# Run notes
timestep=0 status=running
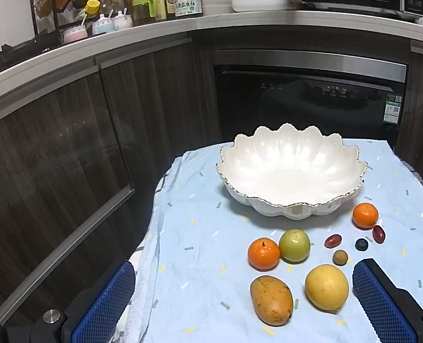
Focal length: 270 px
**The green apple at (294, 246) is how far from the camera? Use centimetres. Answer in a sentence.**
The distance from the camera to the green apple at (294, 246) is 34.7 cm.

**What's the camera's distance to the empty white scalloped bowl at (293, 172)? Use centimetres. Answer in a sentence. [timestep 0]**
From where the picture was taken, the empty white scalloped bowl at (293, 172) is about 54.3 cm away.

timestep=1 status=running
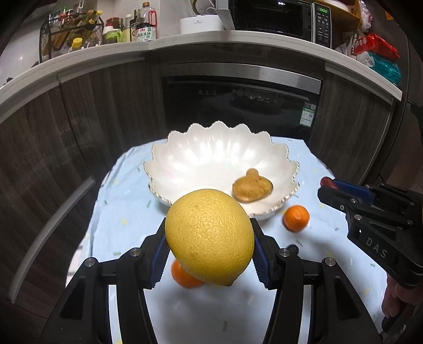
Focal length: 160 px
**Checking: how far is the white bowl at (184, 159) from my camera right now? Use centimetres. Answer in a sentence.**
Relative to the camera, the white bowl at (184, 159) sits at a depth of 35.8 cm.

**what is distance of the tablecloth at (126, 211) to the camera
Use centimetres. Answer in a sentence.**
From the lens, the tablecloth at (126, 211) is about 26.9 cm away.

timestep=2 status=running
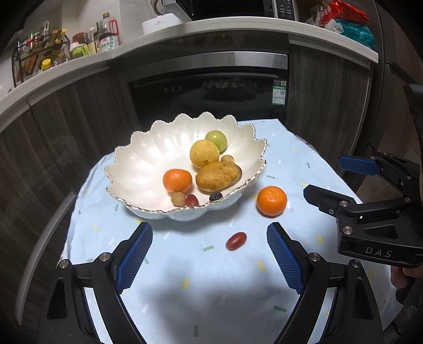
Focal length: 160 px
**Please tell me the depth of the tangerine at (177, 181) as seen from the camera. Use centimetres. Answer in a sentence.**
The photo places the tangerine at (177, 181) at a depth of 24.2 cm.

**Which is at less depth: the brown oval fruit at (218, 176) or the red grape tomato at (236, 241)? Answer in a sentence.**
Comparing how far the brown oval fruit at (218, 176) and the red grape tomato at (236, 241) are from the camera, the nearer is the red grape tomato.

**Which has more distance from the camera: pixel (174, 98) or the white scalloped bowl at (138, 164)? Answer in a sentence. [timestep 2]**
As for the white scalloped bowl at (138, 164) and pixel (174, 98), the farther away is pixel (174, 98).

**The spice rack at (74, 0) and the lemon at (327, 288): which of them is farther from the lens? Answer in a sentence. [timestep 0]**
In terms of distance to the camera, between the spice rack at (74, 0) and the lemon at (327, 288) the larger belongs to the spice rack.

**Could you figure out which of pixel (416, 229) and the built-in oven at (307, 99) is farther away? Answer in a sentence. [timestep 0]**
Between the built-in oven at (307, 99) and pixel (416, 229), the one that lies farther from the camera is the built-in oven at (307, 99).

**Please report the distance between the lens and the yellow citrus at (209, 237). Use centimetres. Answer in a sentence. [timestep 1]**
The distance between the lens and the yellow citrus at (209, 237) is 7.5 cm.

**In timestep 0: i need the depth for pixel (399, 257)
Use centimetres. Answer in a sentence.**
By my estimate, pixel (399, 257) is 31.7 cm from the camera.

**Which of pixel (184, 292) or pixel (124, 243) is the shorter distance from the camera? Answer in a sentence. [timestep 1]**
When pixel (184, 292) and pixel (124, 243) are compared by distance to the camera, the closer is pixel (184, 292).

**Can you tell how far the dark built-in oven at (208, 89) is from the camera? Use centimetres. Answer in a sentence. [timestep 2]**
The dark built-in oven at (208, 89) appears at a camera distance of 48.4 cm.

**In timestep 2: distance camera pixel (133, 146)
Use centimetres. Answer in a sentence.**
The z-distance from the camera to pixel (133, 146) is 31.7 cm.

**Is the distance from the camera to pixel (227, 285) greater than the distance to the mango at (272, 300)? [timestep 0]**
Yes.

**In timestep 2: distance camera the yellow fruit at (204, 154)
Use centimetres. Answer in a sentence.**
The depth at the yellow fruit at (204, 154) is 27.2 cm.

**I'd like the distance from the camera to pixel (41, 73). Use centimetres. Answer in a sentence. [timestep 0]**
Pixel (41, 73) appears at a camera distance of 39.7 cm.

